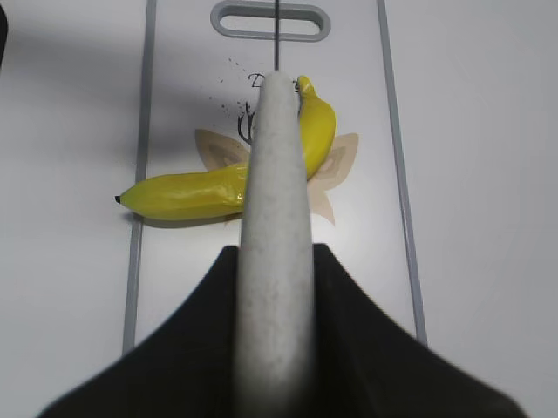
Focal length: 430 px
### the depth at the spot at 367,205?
Somewhere near 35.2 centimetres.

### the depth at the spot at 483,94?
Somewhere near 39.3 centimetres.

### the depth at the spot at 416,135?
Somewhere near 37.6 centimetres.

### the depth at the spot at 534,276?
Somewhere near 34.6 centimetres.

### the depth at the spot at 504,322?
Somewhere near 33.4 centimetres.

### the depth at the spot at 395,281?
Somewhere near 33.4 centimetres.

